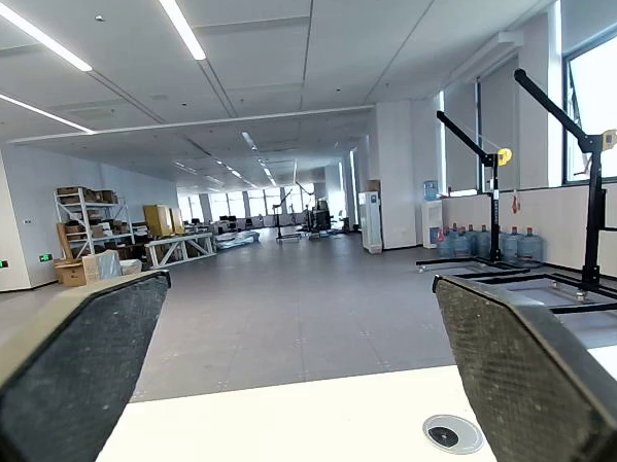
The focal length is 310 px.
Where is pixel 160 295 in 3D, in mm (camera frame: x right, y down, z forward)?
(-45, 20, 94)

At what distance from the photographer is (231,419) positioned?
37.8 cm

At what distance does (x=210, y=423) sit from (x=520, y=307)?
0.41 m

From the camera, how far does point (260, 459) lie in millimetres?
310

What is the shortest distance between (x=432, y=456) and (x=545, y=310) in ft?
1.03

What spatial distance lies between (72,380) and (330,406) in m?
0.38

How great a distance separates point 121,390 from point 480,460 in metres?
0.34

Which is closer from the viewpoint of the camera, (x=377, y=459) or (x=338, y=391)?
(x=377, y=459)

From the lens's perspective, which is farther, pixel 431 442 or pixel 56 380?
pixel 431 442

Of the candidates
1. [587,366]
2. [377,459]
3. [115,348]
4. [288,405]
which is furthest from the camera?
[288,405]

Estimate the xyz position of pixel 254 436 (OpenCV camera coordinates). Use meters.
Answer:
(-0.061, 0.236, 0.343)

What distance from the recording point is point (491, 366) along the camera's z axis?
7.0 cm

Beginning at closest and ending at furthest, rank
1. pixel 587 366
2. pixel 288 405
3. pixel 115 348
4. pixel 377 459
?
pixel 587 366
pixel 115 348
pixel 377 459
pixel 288 405

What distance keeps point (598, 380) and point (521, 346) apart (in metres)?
0.01

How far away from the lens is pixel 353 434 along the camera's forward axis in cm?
33.1

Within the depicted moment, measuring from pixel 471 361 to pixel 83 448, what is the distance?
0.09 metres

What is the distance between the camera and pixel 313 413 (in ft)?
1.22

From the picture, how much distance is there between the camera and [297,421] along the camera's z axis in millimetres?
361

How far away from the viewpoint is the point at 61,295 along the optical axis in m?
0.07

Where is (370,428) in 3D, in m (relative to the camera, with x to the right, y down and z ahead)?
(0.070, 0.223, 0.337)

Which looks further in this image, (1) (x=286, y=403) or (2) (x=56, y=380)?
(1) (x=286, y=403)

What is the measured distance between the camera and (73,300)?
6.4 cm

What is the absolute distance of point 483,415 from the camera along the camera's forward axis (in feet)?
0.24
